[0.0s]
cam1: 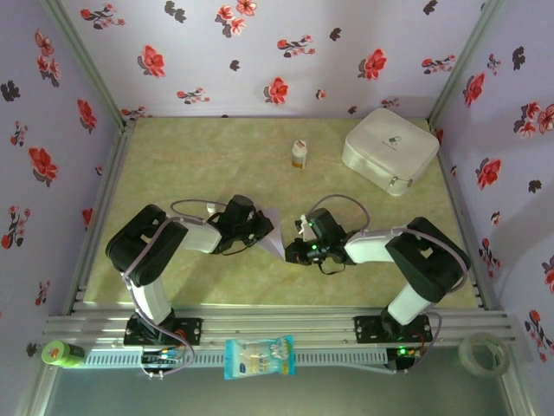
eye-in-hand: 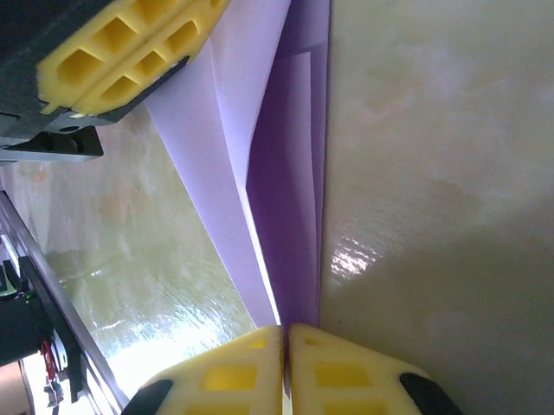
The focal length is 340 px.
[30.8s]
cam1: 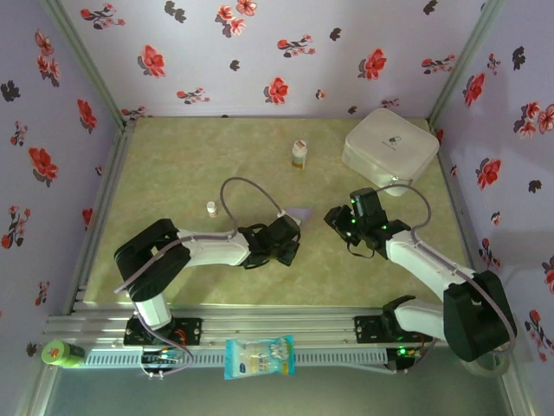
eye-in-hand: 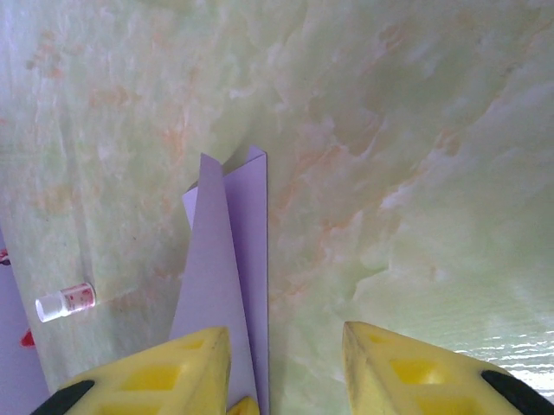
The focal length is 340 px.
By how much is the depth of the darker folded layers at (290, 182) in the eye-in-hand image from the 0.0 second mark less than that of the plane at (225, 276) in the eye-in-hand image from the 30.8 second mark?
10.9 centimeters

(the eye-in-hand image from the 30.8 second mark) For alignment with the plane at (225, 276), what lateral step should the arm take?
3.2 centimeters to the left

